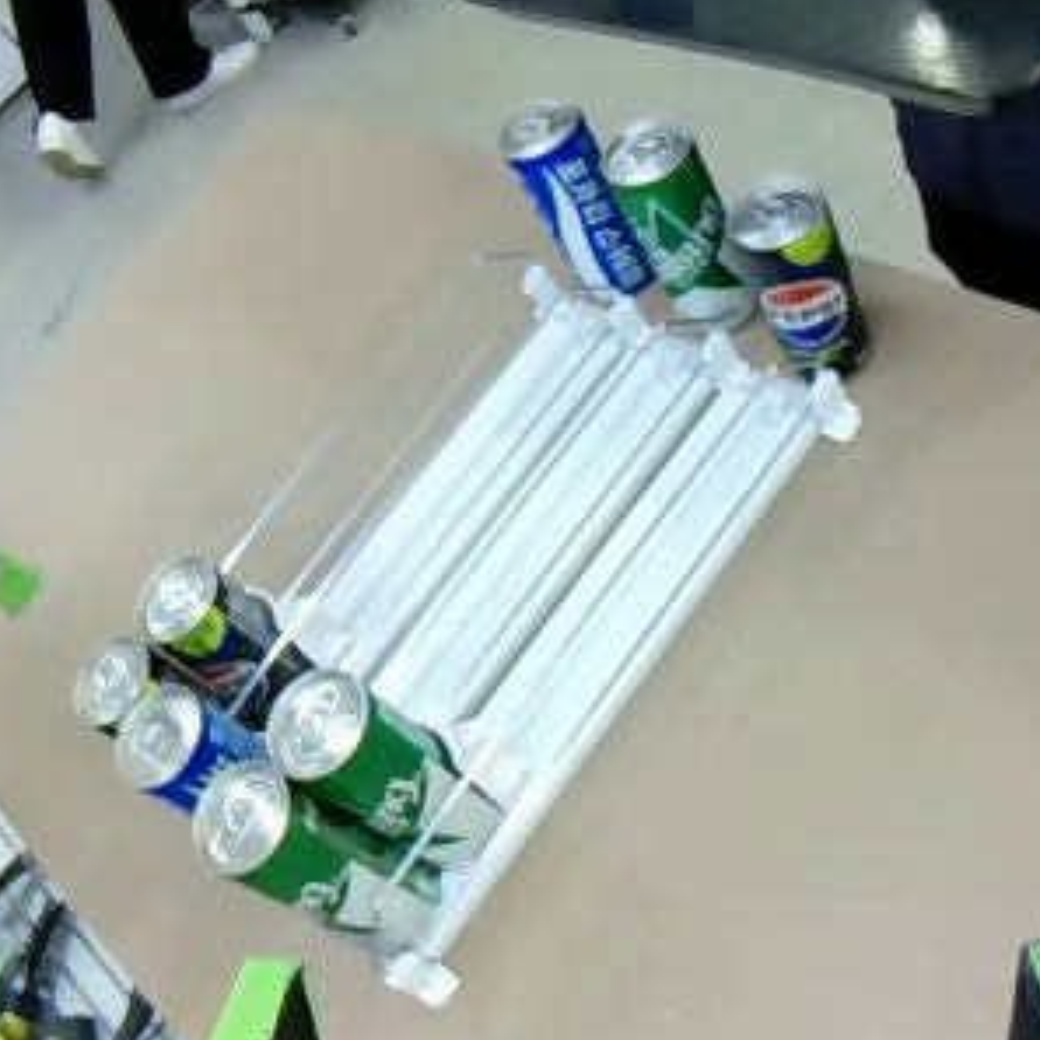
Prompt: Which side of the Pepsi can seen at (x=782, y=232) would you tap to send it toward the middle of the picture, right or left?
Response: Right.

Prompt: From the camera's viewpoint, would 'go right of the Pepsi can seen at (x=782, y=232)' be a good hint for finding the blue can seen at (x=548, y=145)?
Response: No.

